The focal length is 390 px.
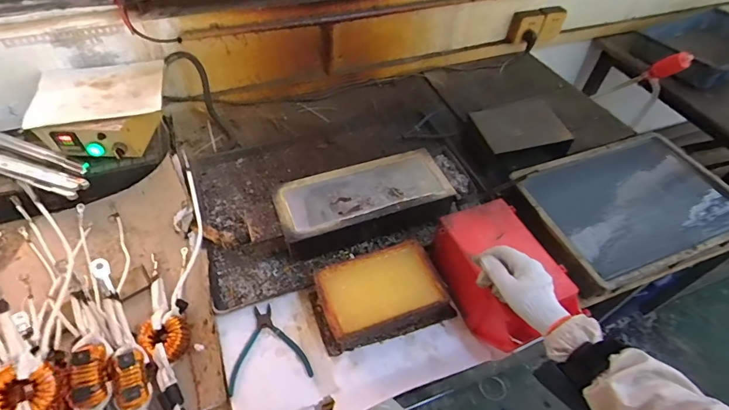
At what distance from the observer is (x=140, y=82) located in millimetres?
870

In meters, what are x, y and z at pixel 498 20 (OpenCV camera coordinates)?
(0.441, -0.607, 1.284)

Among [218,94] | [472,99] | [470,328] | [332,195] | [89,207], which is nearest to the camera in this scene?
[470,328]

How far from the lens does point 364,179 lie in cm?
78.1

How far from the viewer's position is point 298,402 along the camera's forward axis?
59.9 centimetres

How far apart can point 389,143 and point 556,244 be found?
0.438m

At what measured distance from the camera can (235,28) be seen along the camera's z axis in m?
0.970

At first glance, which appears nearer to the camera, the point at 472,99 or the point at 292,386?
the point at 292,386

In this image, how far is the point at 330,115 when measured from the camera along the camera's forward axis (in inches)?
42.39

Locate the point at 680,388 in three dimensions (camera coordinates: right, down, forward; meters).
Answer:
(0.341, 0.197, 0.420)

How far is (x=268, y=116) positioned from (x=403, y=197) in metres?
0.510

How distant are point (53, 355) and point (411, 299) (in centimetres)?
56.3

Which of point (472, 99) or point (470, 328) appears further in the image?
point (472, 99)

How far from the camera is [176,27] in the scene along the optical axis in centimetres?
91.2

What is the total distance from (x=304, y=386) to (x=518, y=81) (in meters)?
1.241

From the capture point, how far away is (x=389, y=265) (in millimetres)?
683

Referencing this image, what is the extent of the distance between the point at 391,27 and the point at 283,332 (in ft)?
3.047

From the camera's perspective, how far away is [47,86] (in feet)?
2.810

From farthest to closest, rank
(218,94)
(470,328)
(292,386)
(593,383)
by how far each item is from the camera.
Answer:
(218,94) → (470,328) → (292,386) → (593,383)

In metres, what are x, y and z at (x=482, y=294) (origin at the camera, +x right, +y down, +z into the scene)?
(0.184, 0.139, 0.605)

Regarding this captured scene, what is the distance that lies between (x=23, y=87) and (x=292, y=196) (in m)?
0.714

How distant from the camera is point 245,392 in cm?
60.2

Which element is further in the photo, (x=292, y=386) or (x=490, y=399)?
(x=490, y=399)
